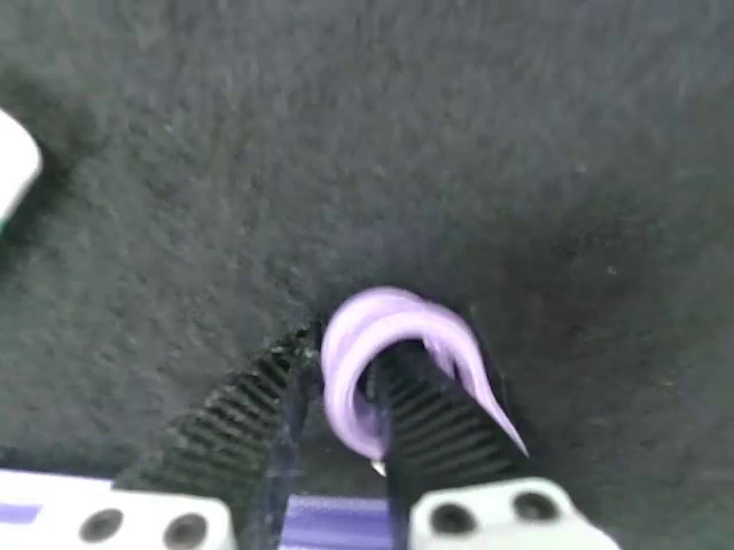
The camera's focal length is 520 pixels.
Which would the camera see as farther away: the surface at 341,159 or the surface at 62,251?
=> The surface at 62,251
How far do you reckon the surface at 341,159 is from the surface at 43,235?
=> 7.5 cm
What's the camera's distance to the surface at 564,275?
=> 10.9 cm
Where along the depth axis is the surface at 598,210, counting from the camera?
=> 10.1 cm
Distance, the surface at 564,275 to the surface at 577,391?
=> 3.3 cm
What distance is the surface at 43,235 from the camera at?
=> 12.3 cm
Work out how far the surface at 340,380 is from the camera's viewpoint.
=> 11.2 cm
